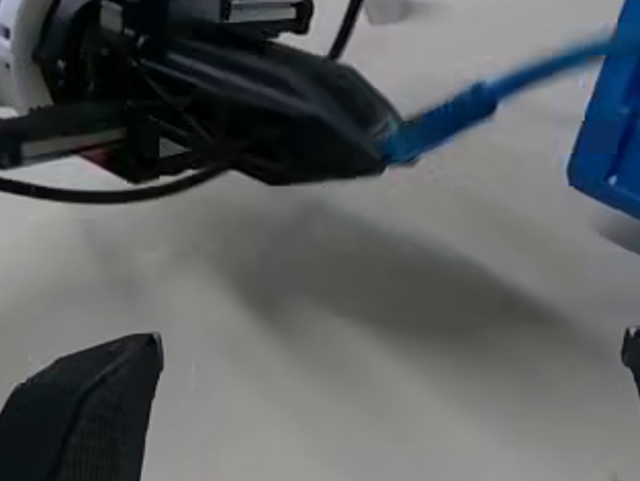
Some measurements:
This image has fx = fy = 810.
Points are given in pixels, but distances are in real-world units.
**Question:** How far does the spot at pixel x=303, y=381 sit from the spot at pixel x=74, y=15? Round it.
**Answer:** 13 cm

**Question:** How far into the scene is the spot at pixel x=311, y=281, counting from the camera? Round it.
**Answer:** 30 cm

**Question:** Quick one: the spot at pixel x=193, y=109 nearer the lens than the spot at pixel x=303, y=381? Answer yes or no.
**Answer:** yes

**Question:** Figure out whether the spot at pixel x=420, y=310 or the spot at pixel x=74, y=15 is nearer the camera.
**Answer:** the spot at pixel x=74, y=15

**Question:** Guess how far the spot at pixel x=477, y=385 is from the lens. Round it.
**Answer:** 24 cm

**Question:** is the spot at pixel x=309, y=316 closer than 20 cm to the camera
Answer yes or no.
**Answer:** no

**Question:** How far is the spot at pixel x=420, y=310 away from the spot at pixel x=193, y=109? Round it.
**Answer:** 10 cm

